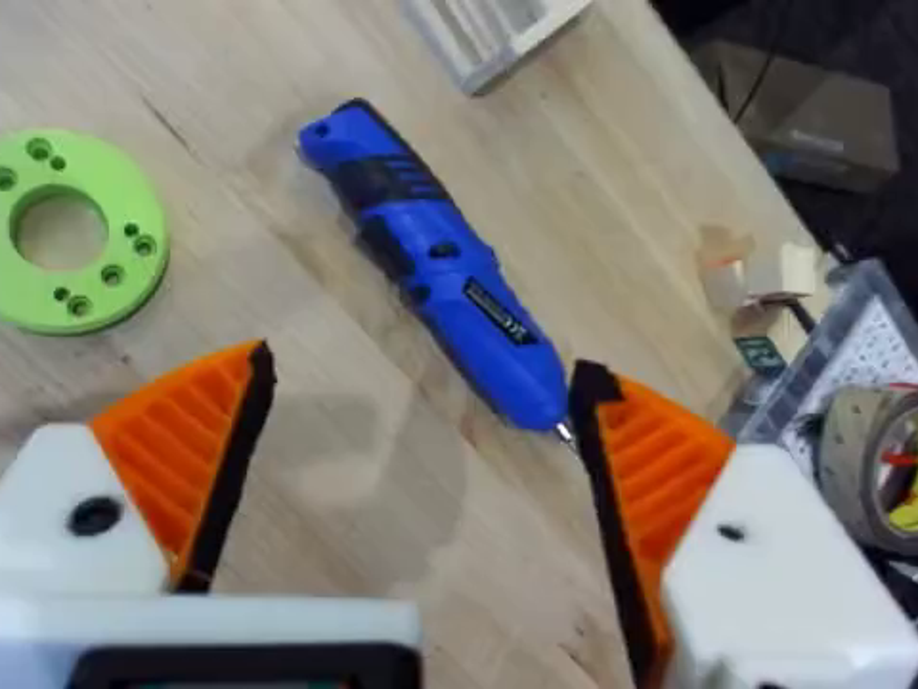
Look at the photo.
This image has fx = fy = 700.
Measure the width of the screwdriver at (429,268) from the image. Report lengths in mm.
Around 48 mm
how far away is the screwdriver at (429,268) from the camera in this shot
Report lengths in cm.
Around 35 cm
